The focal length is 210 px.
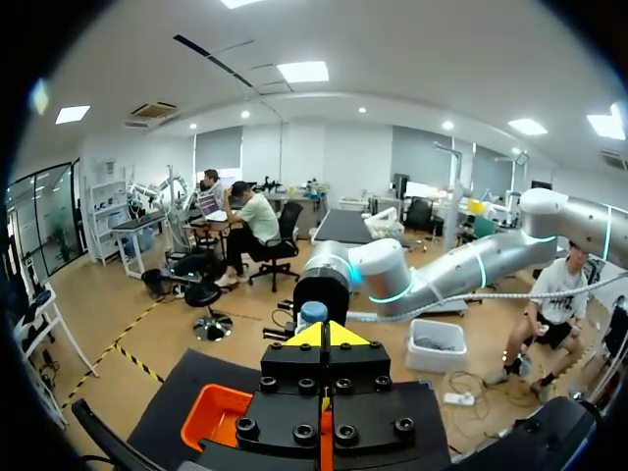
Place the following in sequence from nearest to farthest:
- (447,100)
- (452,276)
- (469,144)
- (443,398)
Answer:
(452,276)
(443,398)
(447,100)
(469,144)

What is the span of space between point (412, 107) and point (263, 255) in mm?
3365

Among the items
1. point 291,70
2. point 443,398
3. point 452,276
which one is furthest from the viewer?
point 291,70

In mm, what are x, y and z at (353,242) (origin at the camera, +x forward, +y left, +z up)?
(1438, -211, 16)

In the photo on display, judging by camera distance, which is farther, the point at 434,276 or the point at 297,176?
the point at 297,176

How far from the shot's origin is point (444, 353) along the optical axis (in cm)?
102.5

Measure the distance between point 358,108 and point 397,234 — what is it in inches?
119.92

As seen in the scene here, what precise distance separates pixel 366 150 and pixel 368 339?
4.221m

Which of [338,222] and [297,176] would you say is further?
[297,176]

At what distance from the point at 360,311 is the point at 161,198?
99.39 inches

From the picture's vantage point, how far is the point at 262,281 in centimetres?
233.1

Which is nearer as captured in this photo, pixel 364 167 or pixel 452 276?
pixel 452 276

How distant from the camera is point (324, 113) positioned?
377.3cm

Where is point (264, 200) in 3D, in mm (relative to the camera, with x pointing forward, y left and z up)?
(2053, 606, 458)

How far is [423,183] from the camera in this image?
15.152 feet

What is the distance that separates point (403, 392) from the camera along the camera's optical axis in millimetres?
391

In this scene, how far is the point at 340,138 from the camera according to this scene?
441.8cm

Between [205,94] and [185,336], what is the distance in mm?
3365

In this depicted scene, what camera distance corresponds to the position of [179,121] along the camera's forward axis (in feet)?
9.202

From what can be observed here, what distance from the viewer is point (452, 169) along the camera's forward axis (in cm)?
438.2

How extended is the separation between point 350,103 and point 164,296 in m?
4.062

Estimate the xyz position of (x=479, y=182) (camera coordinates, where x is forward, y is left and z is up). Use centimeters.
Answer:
(431.7, -424.6, 172.1)

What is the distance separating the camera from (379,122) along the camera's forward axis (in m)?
4.111
